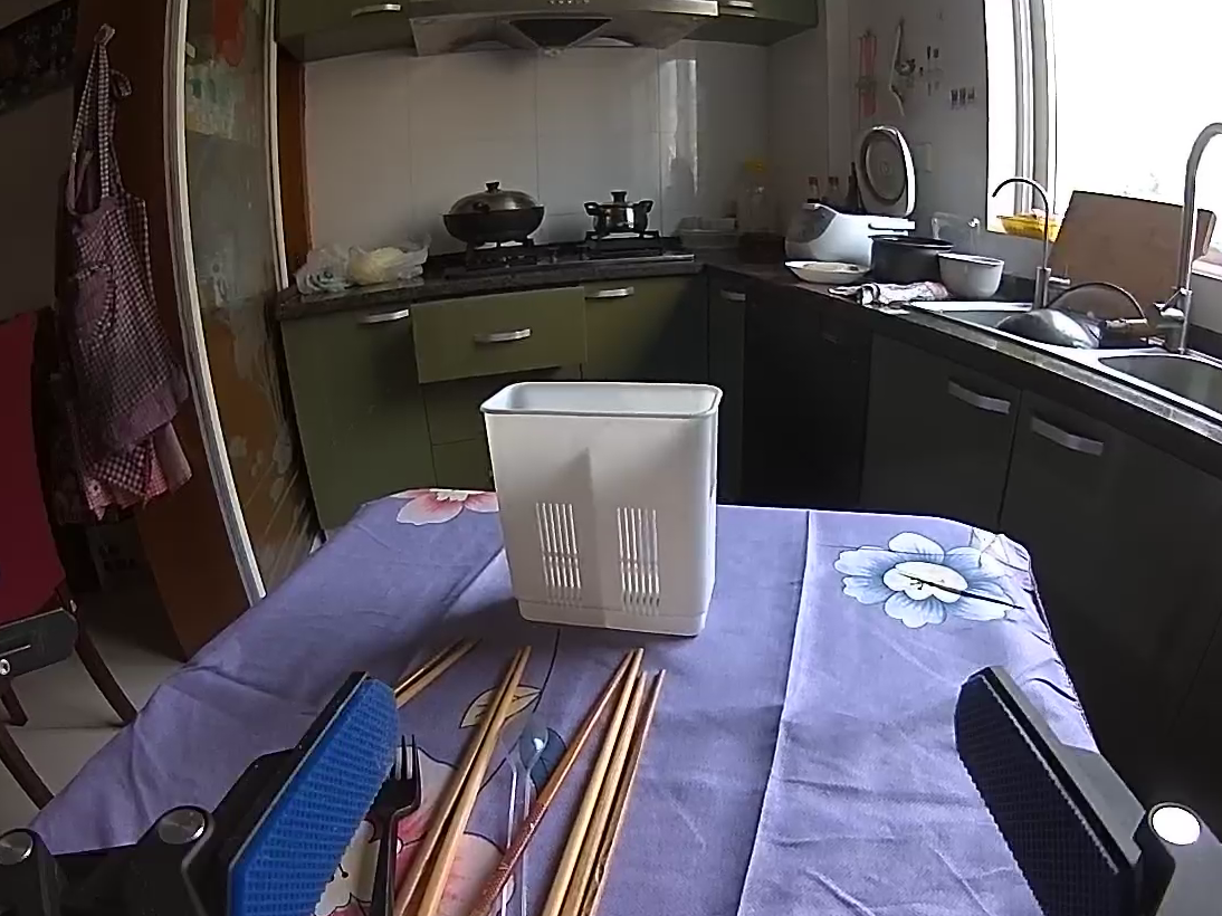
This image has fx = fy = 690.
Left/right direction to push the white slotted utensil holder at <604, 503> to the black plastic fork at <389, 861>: left.
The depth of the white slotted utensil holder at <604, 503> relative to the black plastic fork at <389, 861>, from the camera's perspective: farther.
